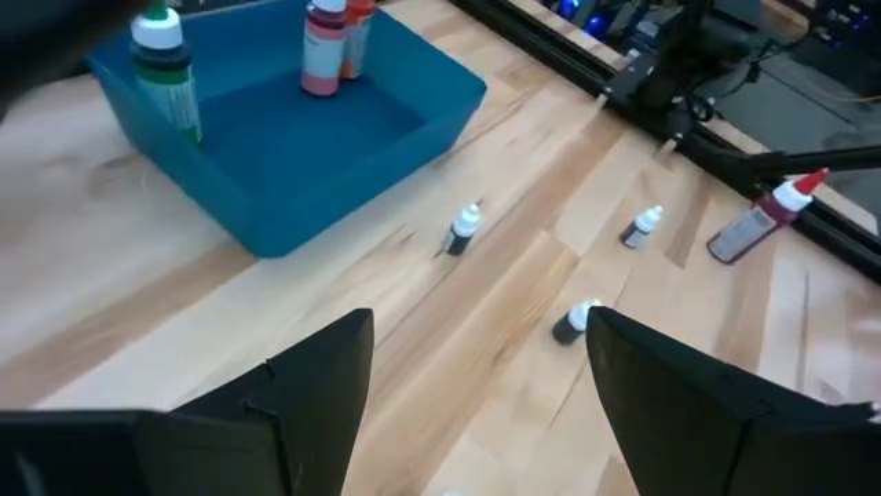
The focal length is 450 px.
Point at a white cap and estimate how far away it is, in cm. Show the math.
Location: (157, 33)
Opposite edges: (132, 37), (180, 26)
Size in the image = √((180 − 132)² + (37 − 26)²) = 49 px
Actual size ≈ 2.9 cm
Depth = focal length × actual size ÷ size in the image = 450 × 2.9 ÷ 49 = 26.6 cm
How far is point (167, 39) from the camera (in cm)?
27.5
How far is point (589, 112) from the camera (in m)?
0.587
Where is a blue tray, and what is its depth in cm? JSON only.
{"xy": [298, 156], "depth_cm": 37.7}
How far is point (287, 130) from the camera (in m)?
0.391
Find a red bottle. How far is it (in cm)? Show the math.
Location: (772, 214)
Opposite edges: (760, 199), (780, 227)
Size in the image = √((780 − 760)² + (227 − 199)²) = 34 px
Actual size ≈ 3.2 cm
Depth = focal length × actual size ÷ size in the image = 450 × 3.2 ÷ 34 = 42.4 cm
